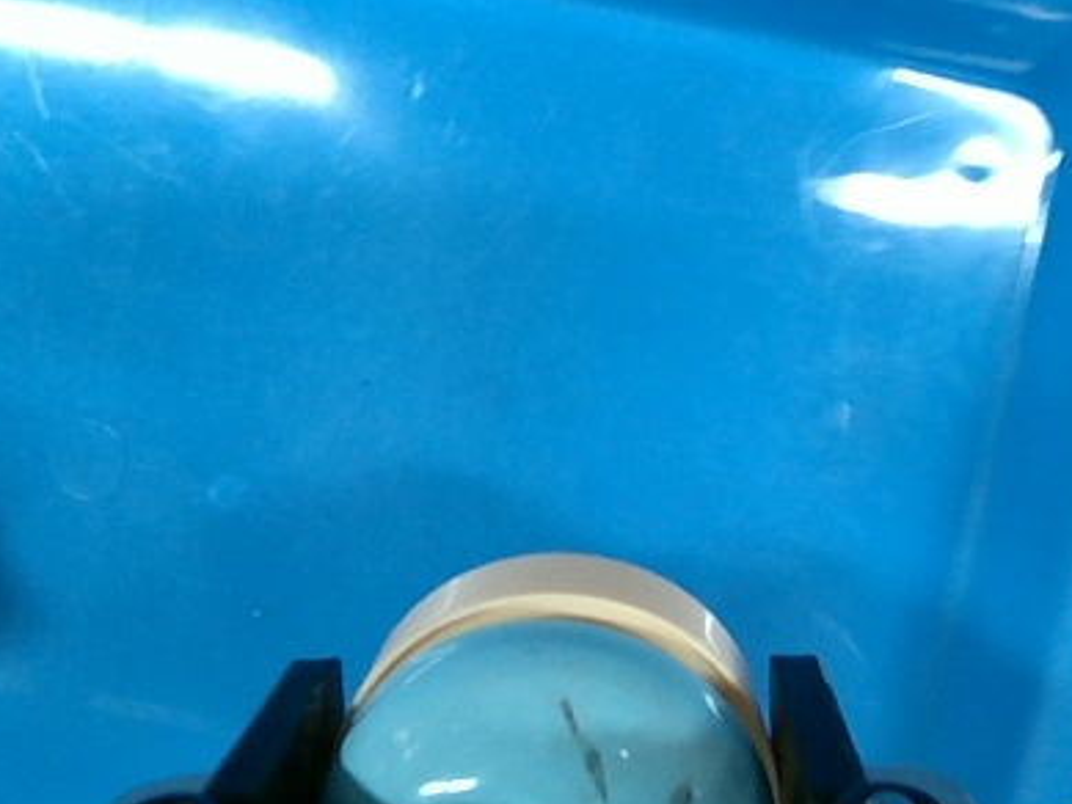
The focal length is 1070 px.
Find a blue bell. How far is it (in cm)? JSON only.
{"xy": [566, 766], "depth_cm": 11.9}
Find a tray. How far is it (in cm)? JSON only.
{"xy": [425, 257], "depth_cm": 20.6}
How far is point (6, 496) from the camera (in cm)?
21.7
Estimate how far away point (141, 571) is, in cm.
21.6
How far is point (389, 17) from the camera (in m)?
0.203
